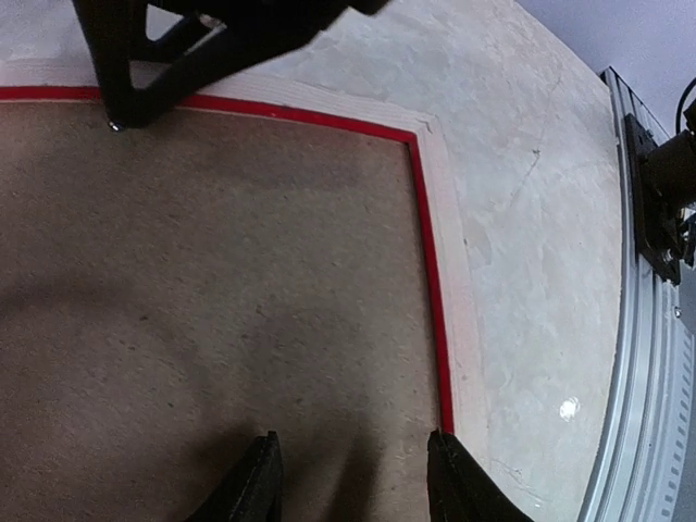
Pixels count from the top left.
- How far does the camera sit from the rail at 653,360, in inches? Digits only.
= 8.2
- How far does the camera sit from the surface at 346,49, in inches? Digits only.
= 7.5
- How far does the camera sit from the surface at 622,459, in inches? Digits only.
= 6.6
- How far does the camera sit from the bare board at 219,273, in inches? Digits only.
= 4.5
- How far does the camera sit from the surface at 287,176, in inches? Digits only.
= 5.3
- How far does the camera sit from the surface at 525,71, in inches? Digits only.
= 10.4
